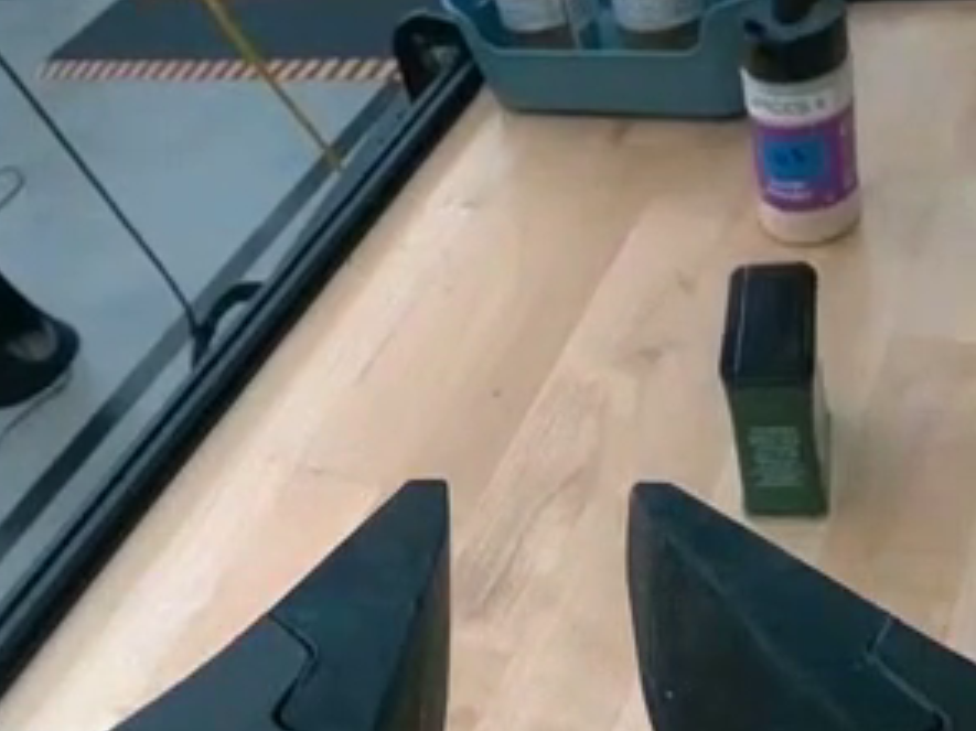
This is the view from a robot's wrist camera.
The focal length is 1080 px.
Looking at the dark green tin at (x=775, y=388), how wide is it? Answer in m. 0.029 metres
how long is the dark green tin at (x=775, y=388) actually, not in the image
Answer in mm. 94 millimetres
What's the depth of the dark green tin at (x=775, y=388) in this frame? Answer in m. 0.360 metres
